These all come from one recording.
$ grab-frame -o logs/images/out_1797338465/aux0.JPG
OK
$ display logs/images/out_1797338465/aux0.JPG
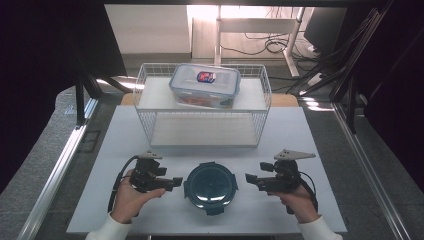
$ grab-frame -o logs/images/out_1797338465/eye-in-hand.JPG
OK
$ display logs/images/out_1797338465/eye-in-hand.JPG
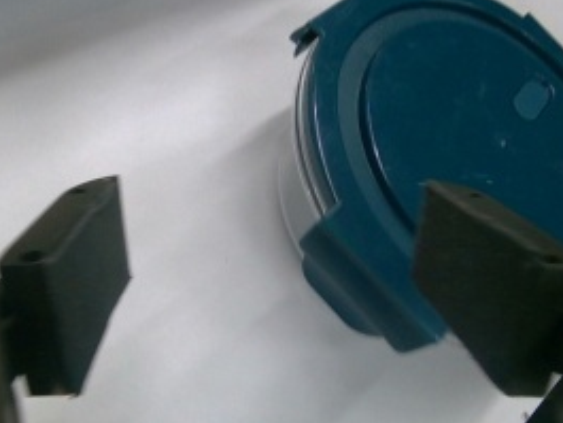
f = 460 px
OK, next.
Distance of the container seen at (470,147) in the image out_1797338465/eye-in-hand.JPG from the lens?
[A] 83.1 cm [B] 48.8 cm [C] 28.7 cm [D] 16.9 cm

D

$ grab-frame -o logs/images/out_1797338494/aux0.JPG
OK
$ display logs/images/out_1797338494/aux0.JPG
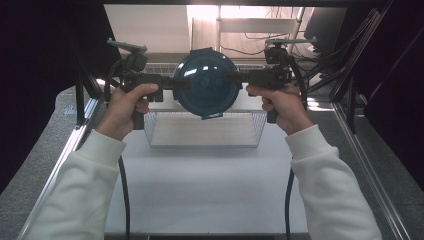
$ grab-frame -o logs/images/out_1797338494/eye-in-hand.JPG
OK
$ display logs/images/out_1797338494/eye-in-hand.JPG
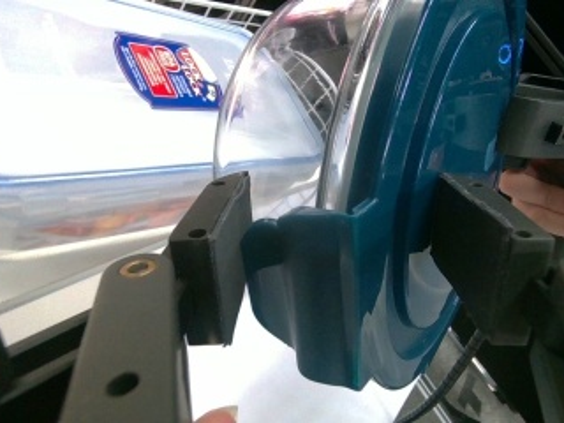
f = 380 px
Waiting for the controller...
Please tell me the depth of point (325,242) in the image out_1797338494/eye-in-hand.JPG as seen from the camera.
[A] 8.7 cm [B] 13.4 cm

A

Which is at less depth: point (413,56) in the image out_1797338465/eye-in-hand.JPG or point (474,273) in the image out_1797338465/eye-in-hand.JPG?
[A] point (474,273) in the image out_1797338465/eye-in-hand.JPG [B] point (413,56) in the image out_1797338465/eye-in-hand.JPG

A

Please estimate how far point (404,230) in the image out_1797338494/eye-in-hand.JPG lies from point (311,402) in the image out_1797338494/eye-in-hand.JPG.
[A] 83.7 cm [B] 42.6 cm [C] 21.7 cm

B

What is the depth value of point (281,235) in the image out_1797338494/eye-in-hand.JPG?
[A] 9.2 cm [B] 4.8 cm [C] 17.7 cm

A

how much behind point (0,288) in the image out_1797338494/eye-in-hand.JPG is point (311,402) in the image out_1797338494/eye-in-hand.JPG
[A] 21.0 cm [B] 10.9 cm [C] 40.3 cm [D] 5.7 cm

B

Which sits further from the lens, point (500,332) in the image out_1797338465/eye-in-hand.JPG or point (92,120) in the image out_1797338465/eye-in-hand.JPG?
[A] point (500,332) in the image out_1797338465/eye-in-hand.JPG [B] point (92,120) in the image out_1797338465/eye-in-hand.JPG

B

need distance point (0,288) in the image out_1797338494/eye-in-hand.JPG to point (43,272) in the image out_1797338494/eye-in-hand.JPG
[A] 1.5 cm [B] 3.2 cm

B

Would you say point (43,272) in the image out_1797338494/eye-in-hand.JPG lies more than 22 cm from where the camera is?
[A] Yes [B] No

A

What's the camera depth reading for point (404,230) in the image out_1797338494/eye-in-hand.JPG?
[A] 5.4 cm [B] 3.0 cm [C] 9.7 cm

C

